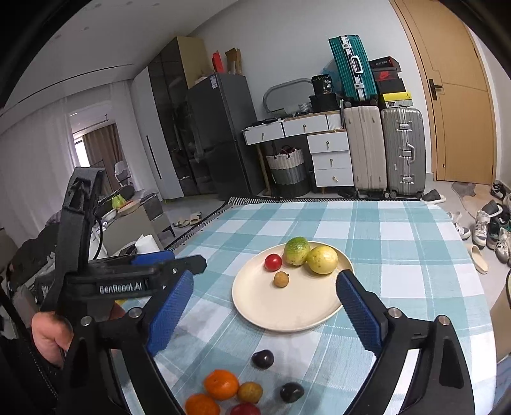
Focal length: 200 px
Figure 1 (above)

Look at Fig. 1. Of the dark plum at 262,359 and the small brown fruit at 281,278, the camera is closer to the dark plum.
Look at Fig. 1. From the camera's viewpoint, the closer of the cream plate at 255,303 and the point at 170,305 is the point at 170,305.
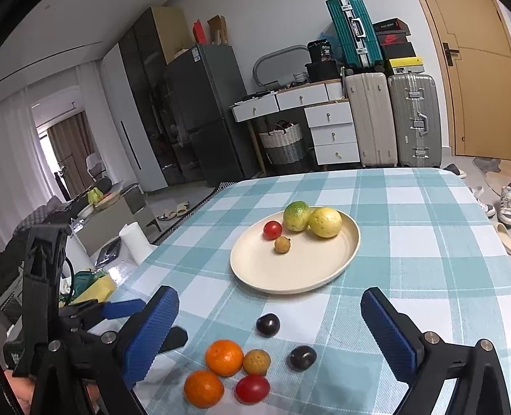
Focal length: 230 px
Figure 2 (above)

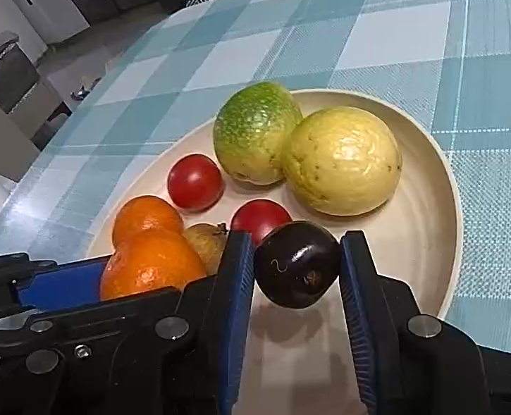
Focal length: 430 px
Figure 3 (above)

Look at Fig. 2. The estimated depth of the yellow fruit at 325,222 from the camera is 31.8 cm.
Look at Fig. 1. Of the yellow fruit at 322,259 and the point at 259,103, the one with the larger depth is the point at 259,103.
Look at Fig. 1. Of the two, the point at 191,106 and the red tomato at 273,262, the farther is the point at 191,106.
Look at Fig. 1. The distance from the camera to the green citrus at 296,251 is 33.1 cm.
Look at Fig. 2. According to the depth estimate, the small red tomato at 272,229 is 37.6 cm from the camera.
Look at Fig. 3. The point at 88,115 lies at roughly 45.5 cm from the camera.
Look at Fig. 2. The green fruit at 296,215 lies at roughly 36.0 cm from the camera.
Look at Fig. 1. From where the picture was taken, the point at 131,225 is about 104.6 cm away.
